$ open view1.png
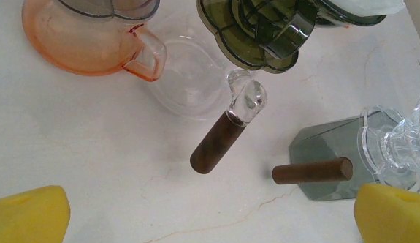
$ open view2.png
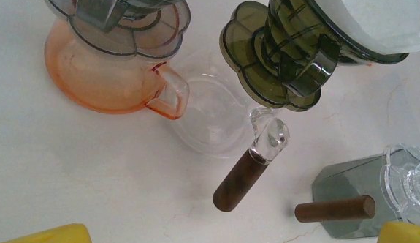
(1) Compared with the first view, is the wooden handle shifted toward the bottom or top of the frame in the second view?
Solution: Bottom.
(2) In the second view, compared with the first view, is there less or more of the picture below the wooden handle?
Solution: Less.
